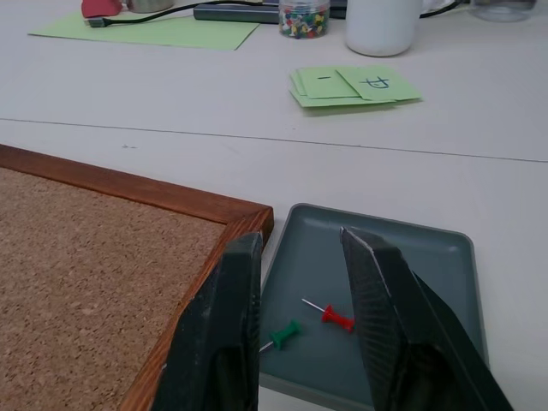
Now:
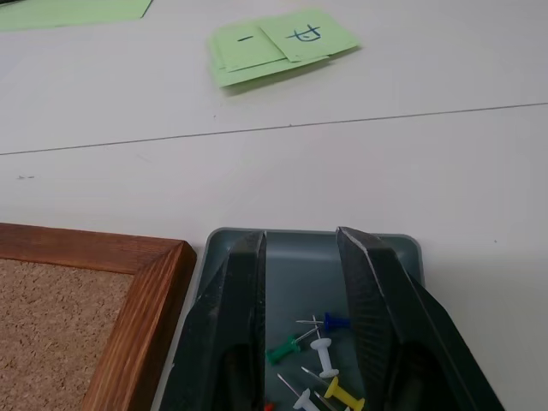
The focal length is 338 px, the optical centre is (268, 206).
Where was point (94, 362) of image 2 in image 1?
[188, 281]
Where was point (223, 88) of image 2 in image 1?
[303, 109]
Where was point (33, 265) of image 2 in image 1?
[139, 204]
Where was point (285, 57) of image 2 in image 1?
[359, 95]
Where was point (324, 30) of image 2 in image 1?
[392, 82]
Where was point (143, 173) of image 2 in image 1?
[231, 158]
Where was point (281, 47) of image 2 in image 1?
[355, 88]
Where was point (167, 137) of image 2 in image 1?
[253, 137]
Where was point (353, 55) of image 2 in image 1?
[414, 104]
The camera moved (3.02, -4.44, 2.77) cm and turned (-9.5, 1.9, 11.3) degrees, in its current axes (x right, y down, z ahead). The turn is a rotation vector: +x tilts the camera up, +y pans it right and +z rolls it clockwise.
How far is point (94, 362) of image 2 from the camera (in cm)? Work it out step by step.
Same point in image 1: (188, 281)
Lens distortion: small
With the camera's turn undone = (188, 281) rotated by (9.5, -1.9, -11.3) degrees = (189, 239)
Disparity in y = 239 - 362 = -123 px
Pixels from centre = 239 - 206 = 33 px
Depth = (focal length * move down - pixels from centre * move ahead) / disparity = (338 * (-4.44) - 33 * 2.77) / (-123) = (-1500.72 - 91.41) / (-123) = -1592.13 / (-123) = 12.9 cm
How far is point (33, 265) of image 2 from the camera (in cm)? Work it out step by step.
Same point in image 1: (139, 204)
Lens distortion: small
With the camera's turn undone = (139, 204) rotated by (9.5, -1.9, -11.3) degrees = (121, 175)
Disparity in y = 175 - 265 = -90 px
Pixels from centre = 175 - 206 = -31 px
Depth = (focal length * move down - pixels from centre * move ahead) / disparity = (338 * (-4.44) - (-31) * 2.77) / (-90) = (-1500.72 - (-85.87)) / (-90) = -1414.85 / (-90) = 15.7 cm
